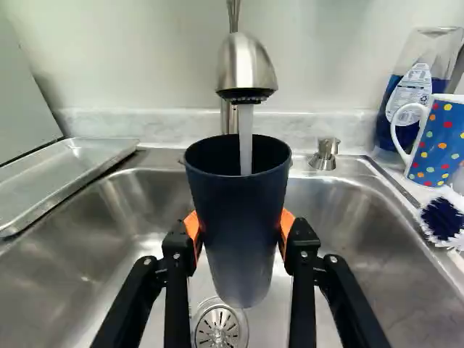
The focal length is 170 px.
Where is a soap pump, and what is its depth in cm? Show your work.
Pixel: (325, 155)
Edges: (321, 169), (326, 138)
Size in the image = √((326 − 321)² + (169 − 138)²) = 31 px
Actual size ≈ 6.5 cm
Distance from the camera = focal length × actual size ÷ size in the image = 170 × 6.5 ÷ 31 = 35.6 cm
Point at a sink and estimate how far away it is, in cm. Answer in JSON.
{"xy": [348, 217], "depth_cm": 32.9}
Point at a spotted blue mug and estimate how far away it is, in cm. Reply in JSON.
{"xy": [435, 141], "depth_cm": 26.8}
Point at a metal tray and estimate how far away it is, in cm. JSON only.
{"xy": [61, 170], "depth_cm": 37.8}
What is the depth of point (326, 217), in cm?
35.9
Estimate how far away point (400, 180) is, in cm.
31.9
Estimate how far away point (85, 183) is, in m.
0.317
